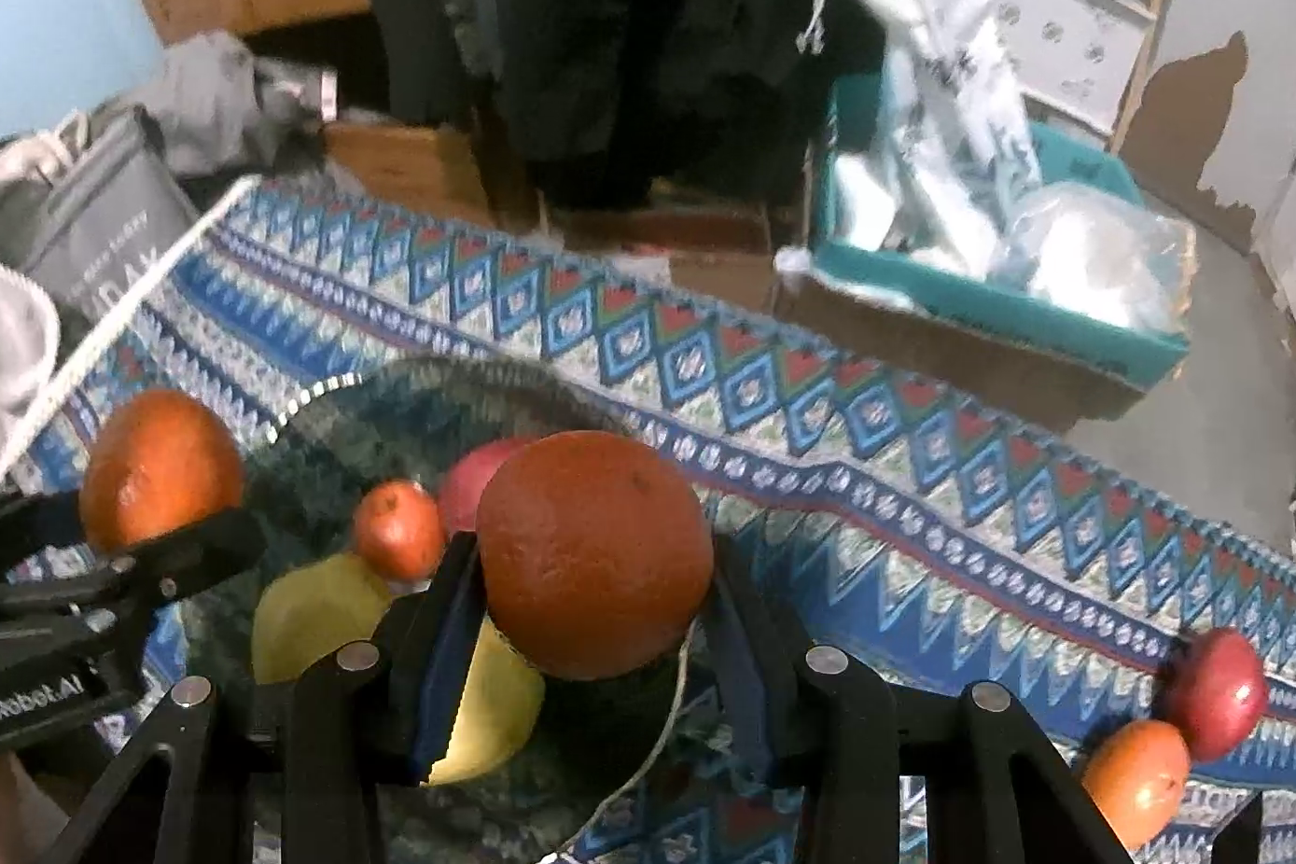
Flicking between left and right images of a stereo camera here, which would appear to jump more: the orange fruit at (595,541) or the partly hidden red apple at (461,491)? The orange fruit
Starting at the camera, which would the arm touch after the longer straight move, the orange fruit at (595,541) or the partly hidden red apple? The partly hidden red apple
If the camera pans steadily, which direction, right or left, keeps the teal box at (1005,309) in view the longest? Right
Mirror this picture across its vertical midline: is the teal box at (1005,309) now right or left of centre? Left
